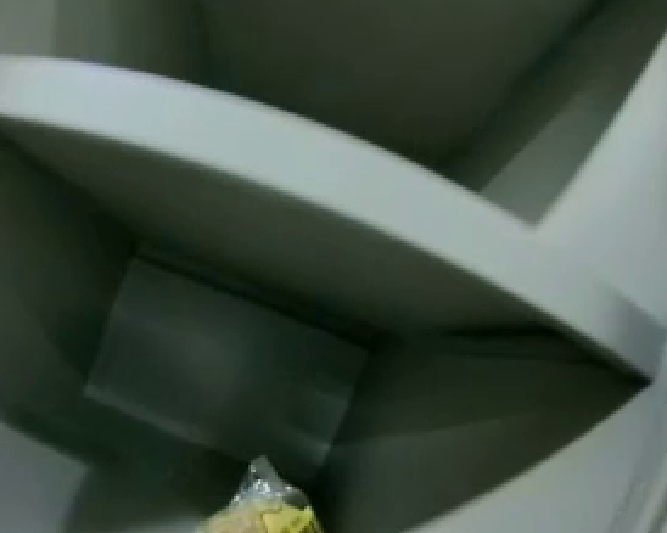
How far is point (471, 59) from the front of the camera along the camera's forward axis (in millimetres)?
311

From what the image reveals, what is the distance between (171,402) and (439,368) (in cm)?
31.7

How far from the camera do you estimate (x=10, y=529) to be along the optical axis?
114mm

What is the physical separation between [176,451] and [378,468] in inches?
8.86

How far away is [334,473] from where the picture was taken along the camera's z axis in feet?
1.199

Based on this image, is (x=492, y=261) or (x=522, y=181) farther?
(x=522, y=181)

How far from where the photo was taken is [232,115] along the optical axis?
0.321 ft

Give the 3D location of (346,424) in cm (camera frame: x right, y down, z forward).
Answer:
(2.1, 18.1, 40.4)

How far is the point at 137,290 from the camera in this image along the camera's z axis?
413 millimetres

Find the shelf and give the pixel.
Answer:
(261,205)

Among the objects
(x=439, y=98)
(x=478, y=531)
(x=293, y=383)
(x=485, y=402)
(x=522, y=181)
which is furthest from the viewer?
(x=293, y=383)

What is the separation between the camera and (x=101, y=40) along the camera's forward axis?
0.736ft

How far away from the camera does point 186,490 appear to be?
0.266 m

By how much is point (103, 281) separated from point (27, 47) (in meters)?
0.262

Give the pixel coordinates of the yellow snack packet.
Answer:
[266,517]

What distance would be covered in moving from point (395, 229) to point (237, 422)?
386 mm

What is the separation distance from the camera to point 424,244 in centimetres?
10.4

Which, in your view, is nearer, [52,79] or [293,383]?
[52,79]

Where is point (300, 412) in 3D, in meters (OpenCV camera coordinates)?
(-0.036, 0.177, 0.424)
